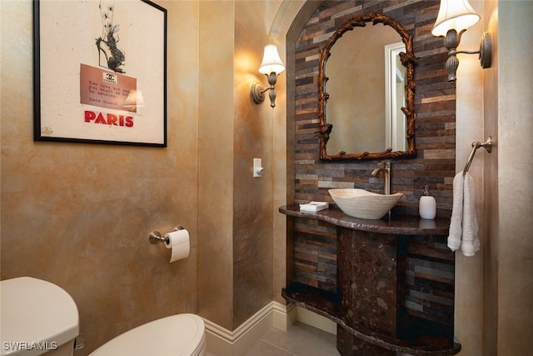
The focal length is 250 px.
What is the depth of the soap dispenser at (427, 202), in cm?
144.1
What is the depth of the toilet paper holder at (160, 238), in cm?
158.6
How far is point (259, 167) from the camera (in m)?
1.85
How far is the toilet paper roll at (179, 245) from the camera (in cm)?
157.7
